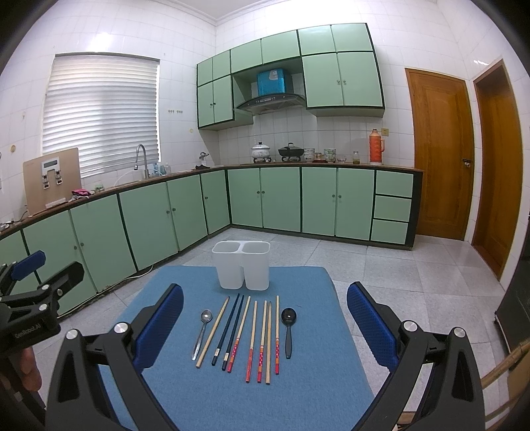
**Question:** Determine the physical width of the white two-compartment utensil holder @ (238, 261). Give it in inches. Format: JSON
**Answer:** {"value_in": 5.7}

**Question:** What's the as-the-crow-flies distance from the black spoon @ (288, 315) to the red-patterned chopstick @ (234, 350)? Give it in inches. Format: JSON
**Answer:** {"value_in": 5.9}

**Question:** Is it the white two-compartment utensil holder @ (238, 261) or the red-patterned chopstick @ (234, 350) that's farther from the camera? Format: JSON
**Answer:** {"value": "white two-compartment utensil holder"}

